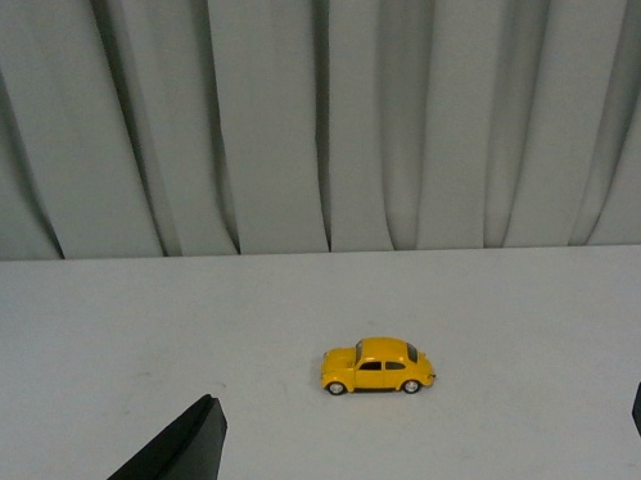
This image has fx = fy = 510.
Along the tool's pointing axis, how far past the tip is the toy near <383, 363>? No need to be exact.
~28 centimetres
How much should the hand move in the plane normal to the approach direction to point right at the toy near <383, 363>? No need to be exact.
1 centimetre to the right and 22 centimetres down
